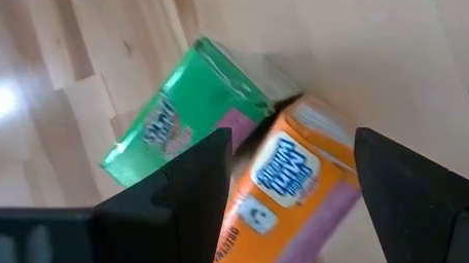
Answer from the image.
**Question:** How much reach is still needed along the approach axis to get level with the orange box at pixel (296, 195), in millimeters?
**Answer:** approx. 9 millimeters

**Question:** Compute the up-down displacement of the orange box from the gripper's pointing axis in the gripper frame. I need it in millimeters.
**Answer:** down: 28 millimeters

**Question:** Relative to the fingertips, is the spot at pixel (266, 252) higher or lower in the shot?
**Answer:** lower

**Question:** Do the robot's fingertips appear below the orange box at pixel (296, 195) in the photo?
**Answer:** no

